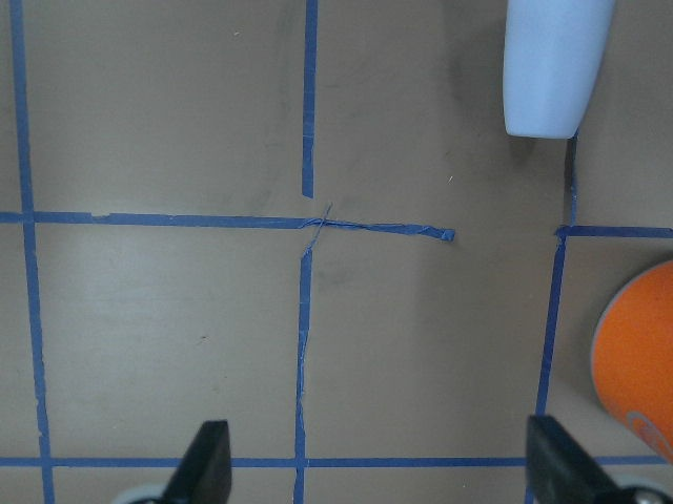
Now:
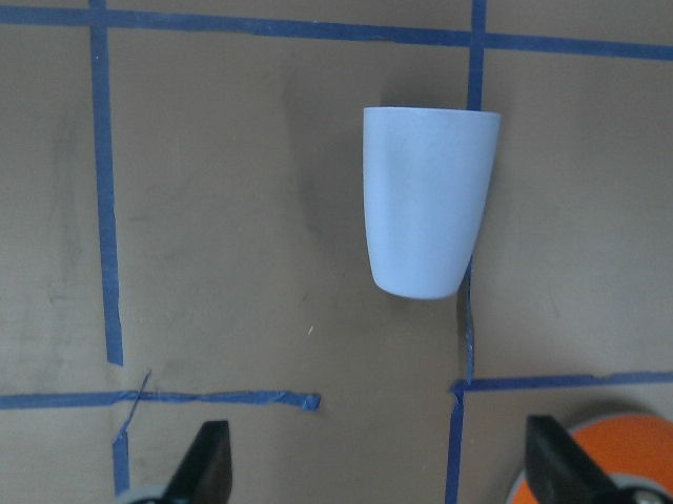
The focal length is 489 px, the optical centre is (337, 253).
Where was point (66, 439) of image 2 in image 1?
[269, 253]
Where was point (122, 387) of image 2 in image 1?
[311, 215]
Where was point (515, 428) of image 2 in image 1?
[606, 269]
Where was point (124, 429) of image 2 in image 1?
[310, 248]
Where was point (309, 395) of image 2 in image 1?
[447, 230]
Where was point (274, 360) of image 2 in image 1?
[422, 201]
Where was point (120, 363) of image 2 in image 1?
[311, 197]
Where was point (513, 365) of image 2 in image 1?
[607, 216]
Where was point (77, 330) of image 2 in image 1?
[282, 169]
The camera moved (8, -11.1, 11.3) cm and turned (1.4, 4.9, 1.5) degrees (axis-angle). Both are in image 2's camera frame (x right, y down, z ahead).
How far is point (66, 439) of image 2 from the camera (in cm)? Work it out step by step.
Same point in image 1: (269, 253)
Lens distortion: small
With the camera's turn undone = (269, 253) rotated by (-1.4, -4.9, -1.5) degrees = (226, 267)
Parallax in y = 267 − 439 = -172 px
Pixels from centre = 267 − 253 = 14 px
Depth = (focal length × move down − pixels from centre × move ahead) ÷ parallax = (489 × (-11.1) − 14 × 11.3) ÷ (-172) = (-5427.9 − 158.2) ÷ (-172) = -5586.1 ÷ (-172) = 32.5 cm
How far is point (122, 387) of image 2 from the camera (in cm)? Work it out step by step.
Same point in image 1: (311, 215)
Lens distortion: small
With the camera's turn undone = (311, 215) rotated by (-1.4, -4.9, -1.5) degrees = (268, 228)
Parallax in y = 228 − 387 = -159 px
Pixels from centre = 228 − 253 = -25 px
Depth = (focal length × move down − pixels from centre × move ahead) ÷ parallax = (489 × (-11.1) − (-25) × 11.3) ÷ (-159) = (-5427.9 − (-282.5)) ÷ (-159) = -5145.4 ÷ (-159) = 32.4 cm
